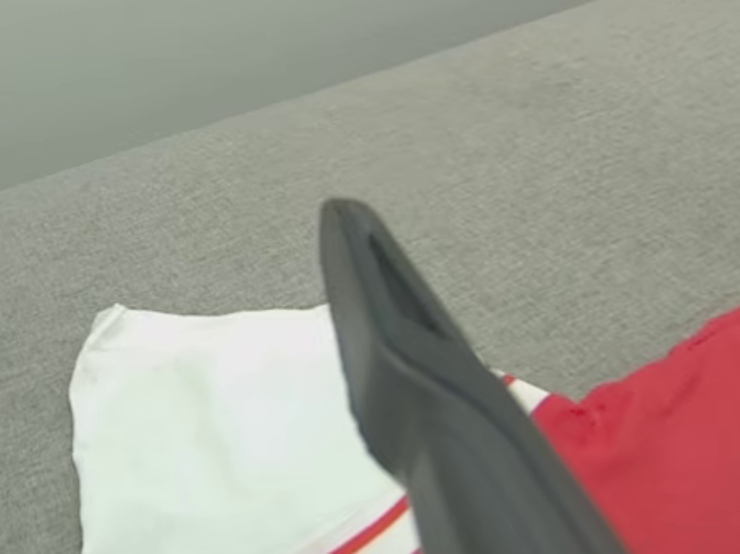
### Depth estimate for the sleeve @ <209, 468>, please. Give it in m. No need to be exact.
About 0.25 m from the camera.

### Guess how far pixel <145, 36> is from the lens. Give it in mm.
I'd estimate 533 mm.

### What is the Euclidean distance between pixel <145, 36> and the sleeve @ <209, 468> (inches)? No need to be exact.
~15 in

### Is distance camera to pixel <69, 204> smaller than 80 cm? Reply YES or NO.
YES.

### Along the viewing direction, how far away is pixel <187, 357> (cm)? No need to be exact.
The camera is 27 cm from pixel <187, 357>.

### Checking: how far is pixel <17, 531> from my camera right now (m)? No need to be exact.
0.22 m.

